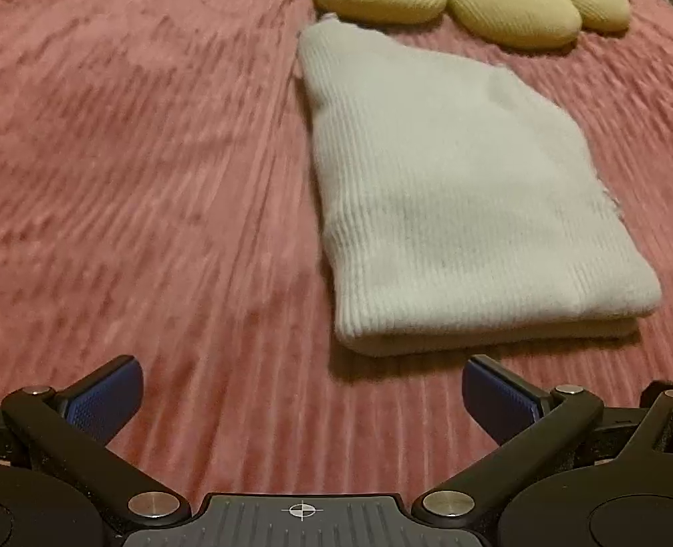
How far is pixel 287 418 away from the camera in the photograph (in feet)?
0.777

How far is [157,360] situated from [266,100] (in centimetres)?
24.8

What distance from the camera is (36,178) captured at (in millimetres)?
345

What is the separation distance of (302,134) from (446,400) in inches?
9.02

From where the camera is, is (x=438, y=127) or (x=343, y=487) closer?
(x=343, y=487)

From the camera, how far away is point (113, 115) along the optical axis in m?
0.394

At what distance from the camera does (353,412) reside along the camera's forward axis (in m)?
0.241

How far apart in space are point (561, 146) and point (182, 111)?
0.305 m

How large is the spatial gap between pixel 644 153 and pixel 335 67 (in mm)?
293

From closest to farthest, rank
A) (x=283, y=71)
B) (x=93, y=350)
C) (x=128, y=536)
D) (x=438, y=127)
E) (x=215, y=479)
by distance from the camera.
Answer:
1. (x=128, y=536)
2. (x=215, y=479)
3. (x=93, y=350)
4. (x=438, y=127)
5. (x=283, y=71)

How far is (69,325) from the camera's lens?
0.260 m

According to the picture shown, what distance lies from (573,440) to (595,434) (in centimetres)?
1.1

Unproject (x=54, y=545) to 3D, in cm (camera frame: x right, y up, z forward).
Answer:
(-3.5, -3.5, 4.9)

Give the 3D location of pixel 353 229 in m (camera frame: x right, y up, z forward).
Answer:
(0.009, 0.023, 0.260)

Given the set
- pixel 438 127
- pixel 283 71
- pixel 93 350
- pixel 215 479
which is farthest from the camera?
pixel 283 71

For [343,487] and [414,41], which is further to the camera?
[414,41]

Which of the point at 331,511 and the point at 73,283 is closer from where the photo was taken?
the point at 331,511

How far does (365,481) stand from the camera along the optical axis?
21.9 centimetres

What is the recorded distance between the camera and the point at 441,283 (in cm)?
25.0

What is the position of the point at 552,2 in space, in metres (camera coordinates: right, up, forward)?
(0.251, 0.299, 0.469)

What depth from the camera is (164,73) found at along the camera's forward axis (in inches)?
16.91

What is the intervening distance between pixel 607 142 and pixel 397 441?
328 mm

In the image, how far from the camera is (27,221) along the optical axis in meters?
0.310
